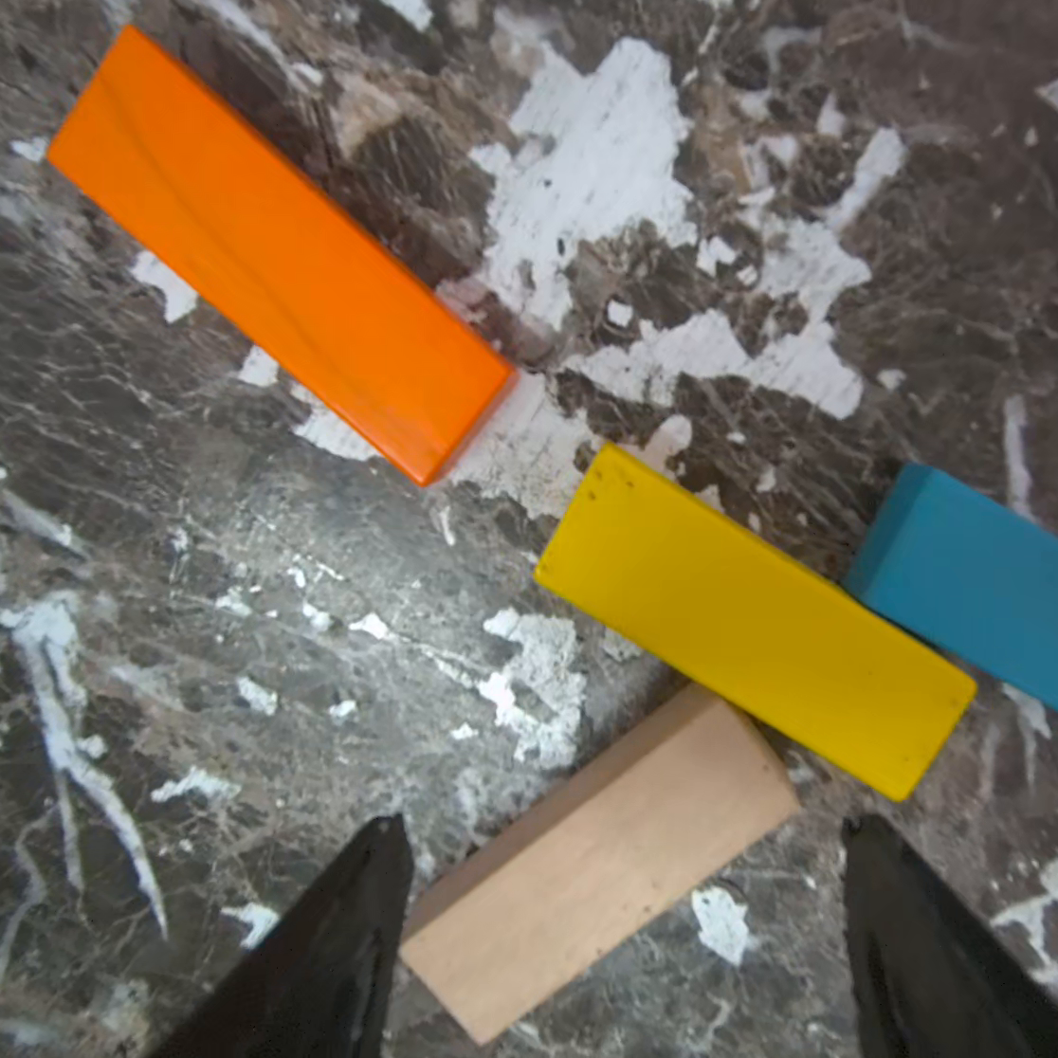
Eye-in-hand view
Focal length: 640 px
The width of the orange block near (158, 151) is 2.9 centimetres.
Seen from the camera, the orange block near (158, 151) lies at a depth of 11.8 centimetres.
